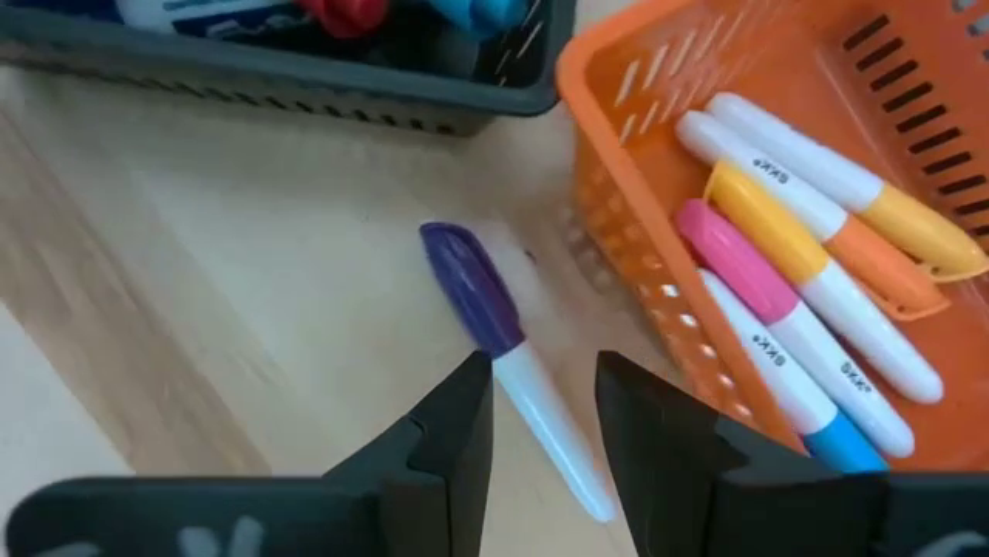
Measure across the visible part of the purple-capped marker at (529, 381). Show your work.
Physical span ≈ 8.9 cm
Edge pixels: (436, 222), (611, 521)
Apparent span = √((611 − 436)² + (521 − 222)²) = 346 px
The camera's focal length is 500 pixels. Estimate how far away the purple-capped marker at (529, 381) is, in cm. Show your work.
Depth = focal length × physical span ÷ apparent span = 500 × 8.9 ÷ 346 = 12.9 cm
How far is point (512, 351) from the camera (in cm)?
12.6
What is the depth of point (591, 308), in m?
0.140
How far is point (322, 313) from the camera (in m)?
0.133
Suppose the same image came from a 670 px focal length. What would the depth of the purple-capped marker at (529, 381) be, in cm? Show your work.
Depth = focal length × physical span ÷ apparent span = 670 × 8.9 ÷ 346 = 17.2 cm
